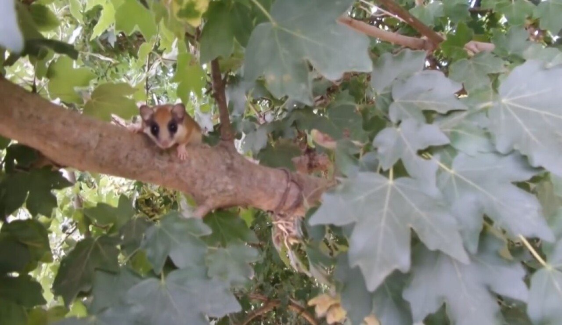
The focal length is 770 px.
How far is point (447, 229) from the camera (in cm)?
50.2
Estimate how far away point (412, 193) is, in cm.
51.6
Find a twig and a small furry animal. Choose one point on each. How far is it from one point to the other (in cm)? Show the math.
Twig: at (404, 38), depth ≈ 74.3 cm
Small furry animal: at (169, 127), depth ≈ 73.2 cm
Gap in the image plane ≈ 24.2 cm
Depth gap = 74.3 − 73.2 = 1.1 cm
Straight-line distance = √(gap in the image plane² + depth gap²) = √(24.2² + 1.1²) = 24.2 cm
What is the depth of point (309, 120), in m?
0.732
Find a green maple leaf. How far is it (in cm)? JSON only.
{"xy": [388, 222], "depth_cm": 51.2}
